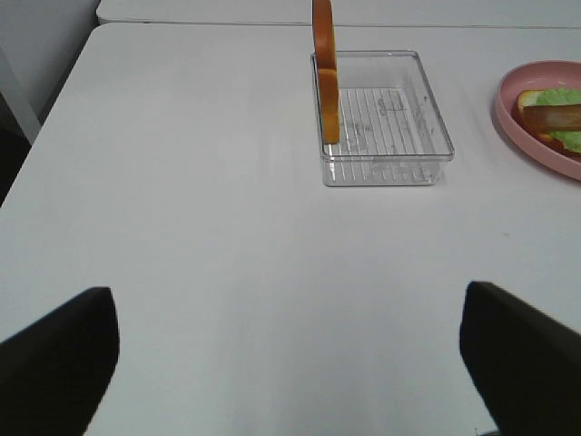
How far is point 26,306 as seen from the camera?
38.3cm

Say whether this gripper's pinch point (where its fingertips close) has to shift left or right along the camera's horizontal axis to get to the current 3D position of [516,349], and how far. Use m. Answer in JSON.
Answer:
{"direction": "right", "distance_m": 0.048}

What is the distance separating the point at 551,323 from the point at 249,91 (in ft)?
1.738

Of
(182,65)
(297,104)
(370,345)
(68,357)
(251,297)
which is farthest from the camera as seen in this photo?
(182,65)

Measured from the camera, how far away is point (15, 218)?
1.460 ft

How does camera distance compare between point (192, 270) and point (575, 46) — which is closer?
point (192, 270)

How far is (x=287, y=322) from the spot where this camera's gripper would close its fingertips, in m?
0.266

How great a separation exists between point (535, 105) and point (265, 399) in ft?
1.452

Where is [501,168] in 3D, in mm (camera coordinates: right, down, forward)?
(235, -33, 498)

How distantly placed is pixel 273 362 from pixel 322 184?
0.197 m

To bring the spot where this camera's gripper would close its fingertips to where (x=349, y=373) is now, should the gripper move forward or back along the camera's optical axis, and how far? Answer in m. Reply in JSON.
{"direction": "forward", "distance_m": 0.228}

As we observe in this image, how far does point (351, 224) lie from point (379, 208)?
3.7cm

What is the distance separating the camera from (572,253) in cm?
42.5

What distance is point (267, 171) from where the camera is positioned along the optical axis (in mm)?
492

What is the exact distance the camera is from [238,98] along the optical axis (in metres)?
0.576

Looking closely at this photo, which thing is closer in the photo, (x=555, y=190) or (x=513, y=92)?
(x=555, y=190)

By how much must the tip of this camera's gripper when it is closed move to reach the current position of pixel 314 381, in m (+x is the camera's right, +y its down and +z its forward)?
(0.020, 0.108, 0.224)

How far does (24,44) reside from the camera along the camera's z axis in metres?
0.562

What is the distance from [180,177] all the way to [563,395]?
0.439m

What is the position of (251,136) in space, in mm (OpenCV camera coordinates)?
(-43, -73, 528)

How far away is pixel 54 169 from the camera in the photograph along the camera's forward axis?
48.9 cm

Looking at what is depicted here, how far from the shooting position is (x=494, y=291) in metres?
0.110

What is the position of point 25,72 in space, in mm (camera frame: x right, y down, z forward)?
(-328, -157, 564)

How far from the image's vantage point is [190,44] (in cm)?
65.6

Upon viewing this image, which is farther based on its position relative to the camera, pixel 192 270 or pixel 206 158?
pixel 206 158

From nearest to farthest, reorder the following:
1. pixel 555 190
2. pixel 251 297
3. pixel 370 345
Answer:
pixel 370 345, pixel 251 297, pixel 555 190

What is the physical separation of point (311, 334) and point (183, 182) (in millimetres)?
215
